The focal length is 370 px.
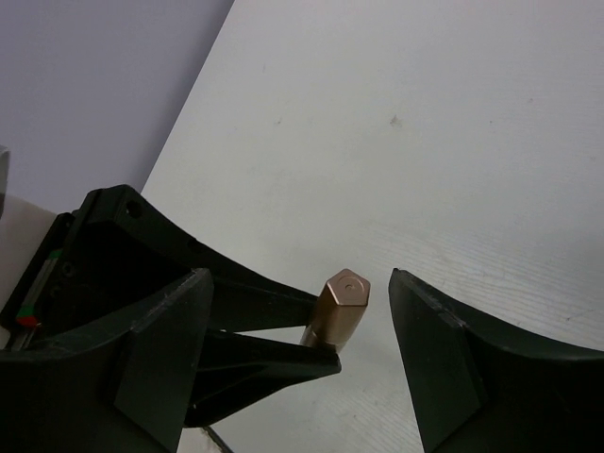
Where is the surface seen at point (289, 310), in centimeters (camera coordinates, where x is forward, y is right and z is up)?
(18.6, -0.5, -4.2)

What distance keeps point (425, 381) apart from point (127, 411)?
7.8 cm

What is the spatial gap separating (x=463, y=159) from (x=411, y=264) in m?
0.12

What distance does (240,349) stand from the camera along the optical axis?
153mm

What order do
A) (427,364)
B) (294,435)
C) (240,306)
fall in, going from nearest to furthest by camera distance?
1. (427,364)
2. (240,306)
3. (294,435)

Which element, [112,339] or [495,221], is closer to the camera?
[112,339]

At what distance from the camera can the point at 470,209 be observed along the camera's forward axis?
0.36m

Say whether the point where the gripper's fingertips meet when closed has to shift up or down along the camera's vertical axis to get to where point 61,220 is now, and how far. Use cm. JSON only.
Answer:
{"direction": "up", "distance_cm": 2.3}

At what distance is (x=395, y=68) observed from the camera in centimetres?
47.2

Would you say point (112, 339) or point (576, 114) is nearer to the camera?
point (112, 339)

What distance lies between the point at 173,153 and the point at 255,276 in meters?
0.61

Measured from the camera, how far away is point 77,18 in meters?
0.61

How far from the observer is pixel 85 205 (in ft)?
0.49

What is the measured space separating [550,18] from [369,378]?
0.41 metres

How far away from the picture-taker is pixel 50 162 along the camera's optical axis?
2.111 feet

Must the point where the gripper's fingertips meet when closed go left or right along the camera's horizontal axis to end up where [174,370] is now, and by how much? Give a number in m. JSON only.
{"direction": "left", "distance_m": 0.037}

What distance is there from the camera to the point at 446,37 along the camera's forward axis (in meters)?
0.44

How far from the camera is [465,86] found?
40.9 cm

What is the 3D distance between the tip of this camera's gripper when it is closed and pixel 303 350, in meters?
0.04

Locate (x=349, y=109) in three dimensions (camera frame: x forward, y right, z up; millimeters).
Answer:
(494, 68, 153)

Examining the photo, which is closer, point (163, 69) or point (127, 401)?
point (127, 401)

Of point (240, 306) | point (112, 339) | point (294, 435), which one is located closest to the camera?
point (112, 339)

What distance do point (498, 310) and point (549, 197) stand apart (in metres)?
0.11

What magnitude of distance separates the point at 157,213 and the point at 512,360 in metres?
0.14

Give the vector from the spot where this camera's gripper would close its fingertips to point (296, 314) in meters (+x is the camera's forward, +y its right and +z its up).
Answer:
(0.041, -0.001, -0.025)

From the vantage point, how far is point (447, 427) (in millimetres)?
90

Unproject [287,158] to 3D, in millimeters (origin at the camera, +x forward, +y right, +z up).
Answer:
(533, -16, 96)
